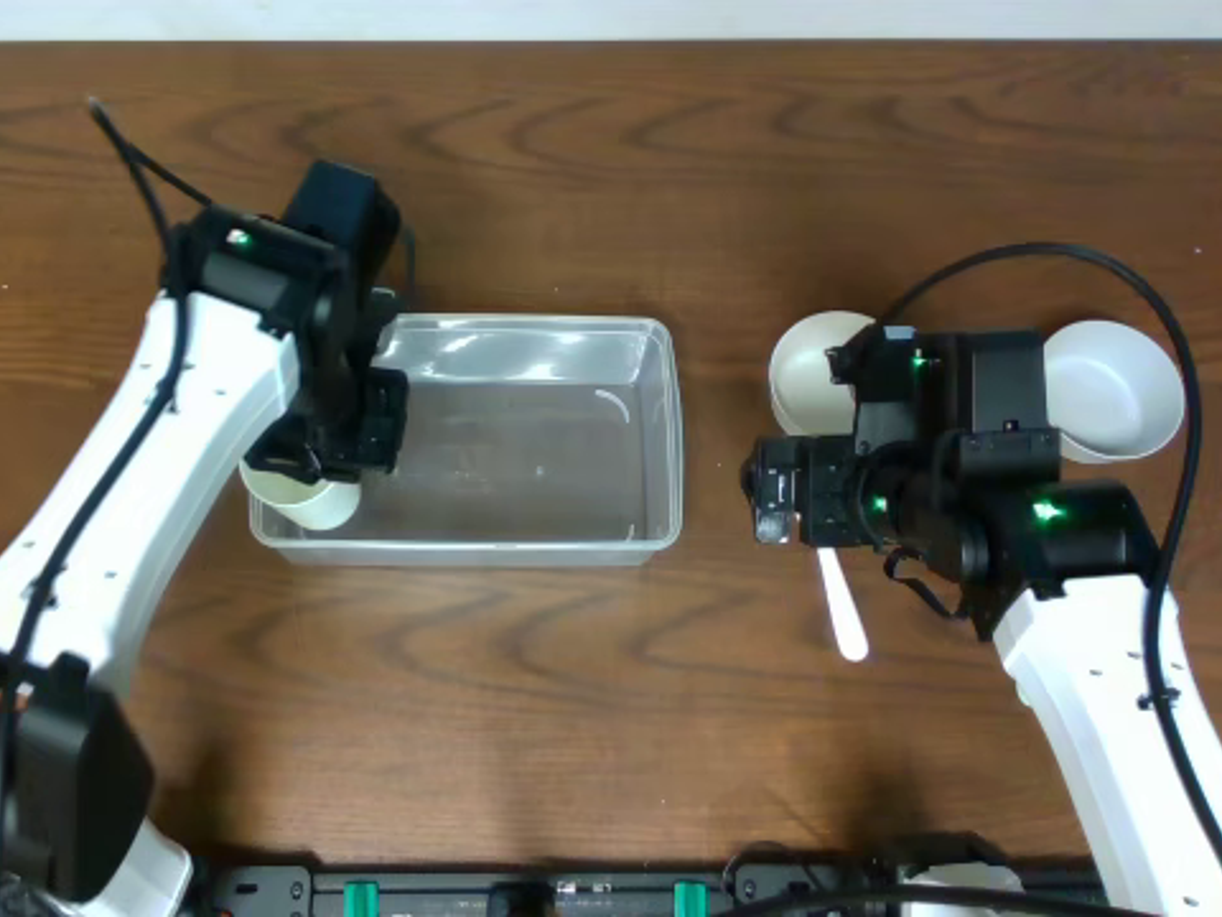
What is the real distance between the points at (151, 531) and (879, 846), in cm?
50.6
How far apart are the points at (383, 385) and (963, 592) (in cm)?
33.9
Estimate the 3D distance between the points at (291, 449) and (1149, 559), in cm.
44.4
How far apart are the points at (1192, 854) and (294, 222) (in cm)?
48.0
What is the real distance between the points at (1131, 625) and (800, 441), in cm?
24.0
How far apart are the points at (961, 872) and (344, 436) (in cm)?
43.9
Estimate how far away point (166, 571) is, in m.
0.48
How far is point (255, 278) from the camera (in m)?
0.52
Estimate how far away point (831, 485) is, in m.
0.69
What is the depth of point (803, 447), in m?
0.70
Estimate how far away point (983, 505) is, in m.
0.53
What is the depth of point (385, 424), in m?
0.69
